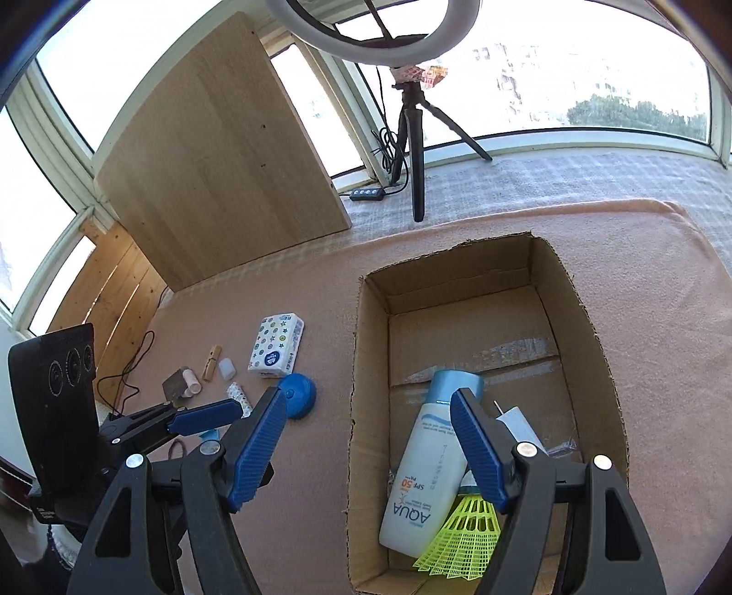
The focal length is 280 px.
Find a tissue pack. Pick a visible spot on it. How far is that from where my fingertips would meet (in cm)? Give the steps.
Where the fingertips would meet: pixel (369, 395), depth ≈ 12.9 cm
Tissue pack: pixel (277, 343), depth ≈ 30.8 cm
Ahead = object depth − fingertip depth = 30.8 − 12.9 = 17.9 cm
Right of the fingertips ≈ -10.3 cm
Down from the fingertips ≈ -0.7 cm
Distance = √(ahead² + right² + down²) = √(17.9² + (-10.3)² + (-0.7)²) = 20.7 cm
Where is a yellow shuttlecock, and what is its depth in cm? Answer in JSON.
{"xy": [462, 535], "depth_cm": 12.4}
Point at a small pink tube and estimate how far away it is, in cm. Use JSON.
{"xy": [191, 381], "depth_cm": 36.0}
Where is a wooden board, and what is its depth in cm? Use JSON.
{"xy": [219, 169], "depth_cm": 37.6}
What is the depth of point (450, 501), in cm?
15.4
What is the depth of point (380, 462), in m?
0.197
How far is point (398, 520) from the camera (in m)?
0.155
